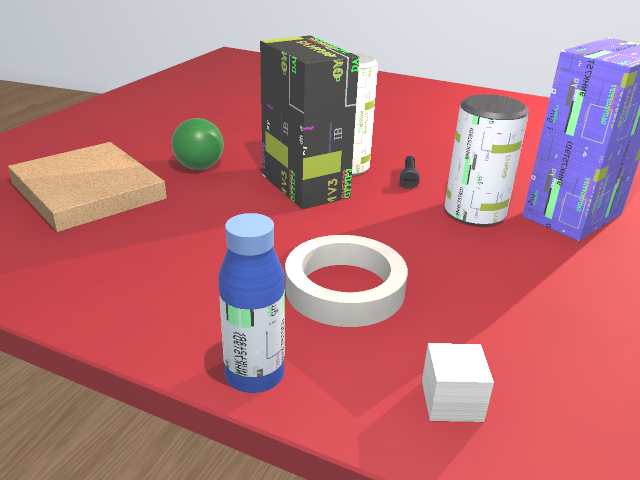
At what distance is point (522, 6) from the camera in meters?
2.85

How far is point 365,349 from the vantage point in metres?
0.47

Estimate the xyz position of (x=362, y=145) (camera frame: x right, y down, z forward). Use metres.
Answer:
(0.050, -0.110, 0.712)

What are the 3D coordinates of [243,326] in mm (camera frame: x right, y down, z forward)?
(-49, 56, 394)

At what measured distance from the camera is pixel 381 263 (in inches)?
21.39

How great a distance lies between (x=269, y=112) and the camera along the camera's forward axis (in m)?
0.67

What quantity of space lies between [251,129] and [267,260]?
0.50 meters

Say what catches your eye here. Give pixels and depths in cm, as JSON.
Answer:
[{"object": "bottle", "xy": [252, 305], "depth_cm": 38.5}, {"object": "ball", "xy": [197, 143], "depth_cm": 69.4}]

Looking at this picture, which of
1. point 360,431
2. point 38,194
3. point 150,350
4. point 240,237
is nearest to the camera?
point 240,237

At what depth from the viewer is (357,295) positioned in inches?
19.12

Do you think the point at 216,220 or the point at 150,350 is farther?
the point at 216,220

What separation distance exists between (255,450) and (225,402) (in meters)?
0.04

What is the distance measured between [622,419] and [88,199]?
0.51 meters

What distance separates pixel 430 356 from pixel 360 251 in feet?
0.54

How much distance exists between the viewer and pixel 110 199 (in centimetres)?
62.2

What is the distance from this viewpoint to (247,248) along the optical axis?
1.216 ft

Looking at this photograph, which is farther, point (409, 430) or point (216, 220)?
point (216, 220)

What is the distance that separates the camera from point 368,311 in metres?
0.48
